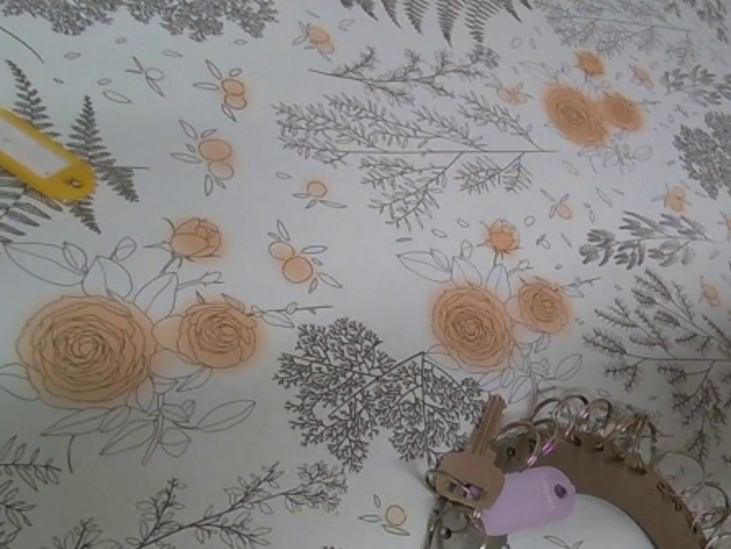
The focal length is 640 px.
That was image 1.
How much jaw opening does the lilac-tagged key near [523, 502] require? 2.1 cm
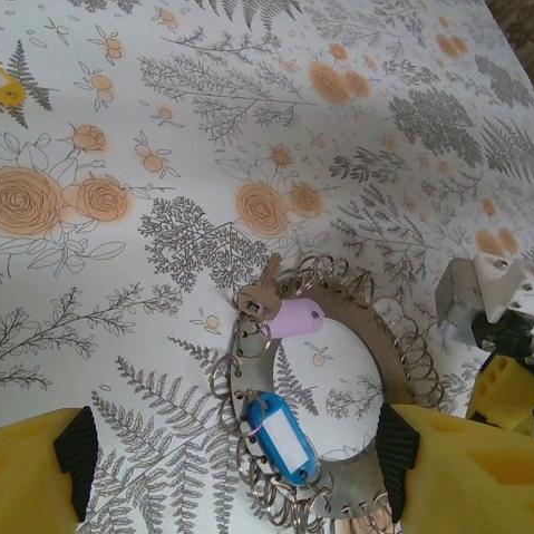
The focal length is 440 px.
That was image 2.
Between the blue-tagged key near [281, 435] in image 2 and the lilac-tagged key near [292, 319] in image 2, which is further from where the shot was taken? the lilac-tagged key
